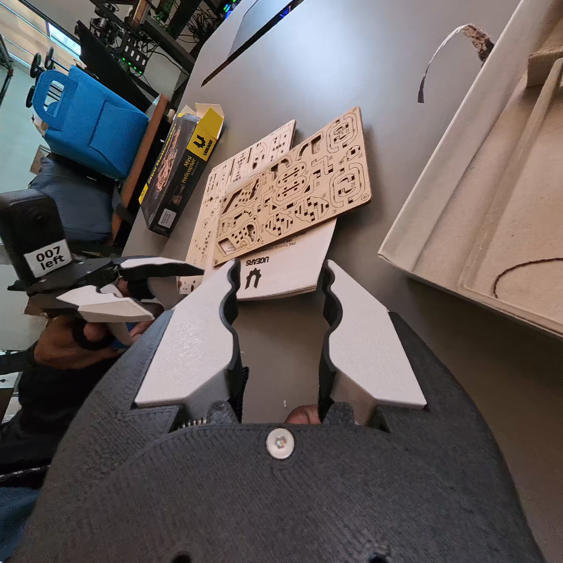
Am I right that the spot at (90, 274) is closer to the camera than the spot at (78, 84), or not?
=> Yes.
what is distance of the spot at (78, 140) to the camera
Measure in cm. Digits only.
=> 90.5
which of the spot at (67, 319) and the spot at (0, 100) does the camera see from farther away
=> spot at (0, 100)
Which has the larger distance to the camera, the spot at (399, 345) or the spot at (359, 125)?
=> spot at (359, 125)
How far is the spot at (359, 125) to the spot at (0, 100) (cm)? Digits only.
=> 761.3
Could you tell me how far apart the spot at (78, 140) and the spot at (399, 345) really are (cm)? Digits only.
=> 129.1
